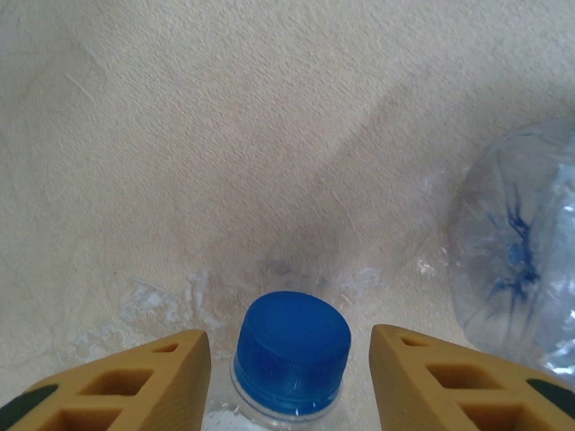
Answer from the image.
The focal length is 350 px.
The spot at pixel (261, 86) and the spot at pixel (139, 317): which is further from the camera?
the spot at pixel (139, 317)
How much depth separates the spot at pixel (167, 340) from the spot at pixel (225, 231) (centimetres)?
3.3 centimetres
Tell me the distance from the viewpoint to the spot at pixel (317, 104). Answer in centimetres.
9.7 centimetres
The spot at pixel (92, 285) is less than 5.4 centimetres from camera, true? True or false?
false
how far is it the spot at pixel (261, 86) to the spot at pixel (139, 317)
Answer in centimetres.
9.7 centimetres
